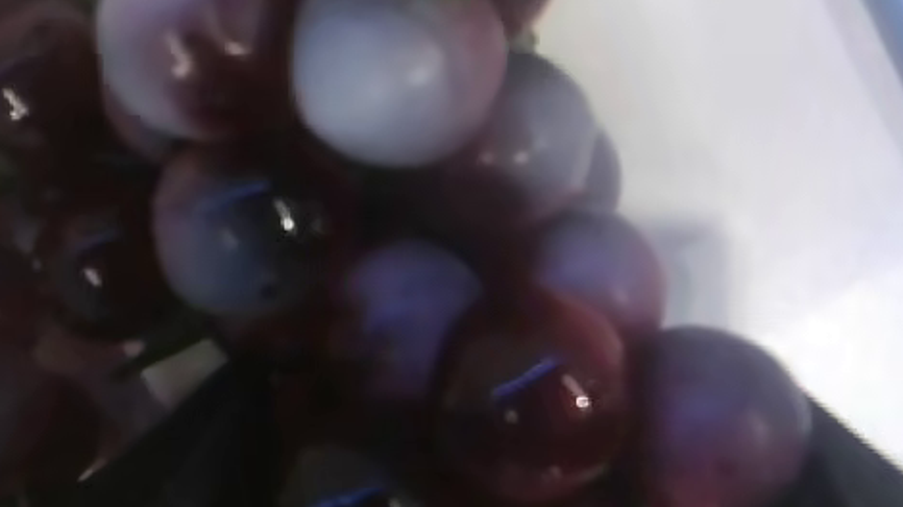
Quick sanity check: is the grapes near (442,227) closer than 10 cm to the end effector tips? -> Yes.
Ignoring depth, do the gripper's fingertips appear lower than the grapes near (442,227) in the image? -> Yes.
